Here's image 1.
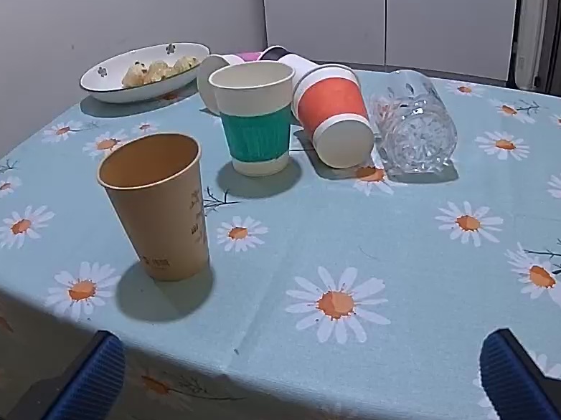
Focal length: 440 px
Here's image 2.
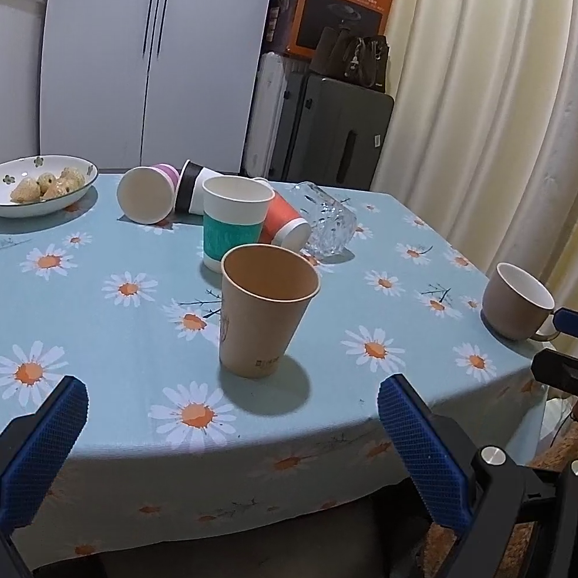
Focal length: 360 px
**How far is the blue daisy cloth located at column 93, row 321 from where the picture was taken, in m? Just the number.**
0.307

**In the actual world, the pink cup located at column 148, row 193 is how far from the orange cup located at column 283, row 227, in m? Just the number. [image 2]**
0.178

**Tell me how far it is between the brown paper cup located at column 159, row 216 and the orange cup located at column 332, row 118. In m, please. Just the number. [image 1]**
0.186

